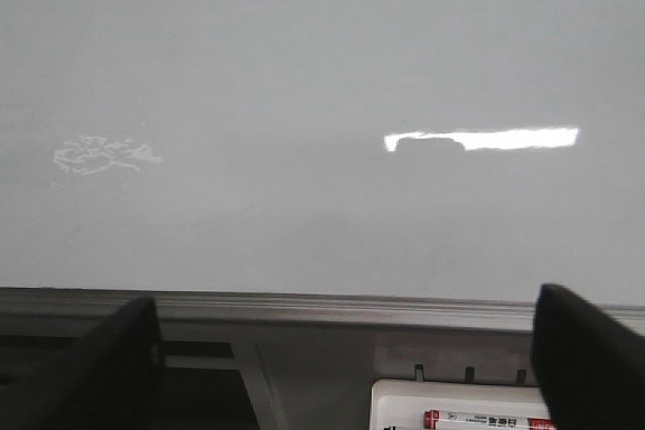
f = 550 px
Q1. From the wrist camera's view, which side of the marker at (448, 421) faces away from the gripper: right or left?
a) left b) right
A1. b)

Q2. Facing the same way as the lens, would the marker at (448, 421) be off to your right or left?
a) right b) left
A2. a)

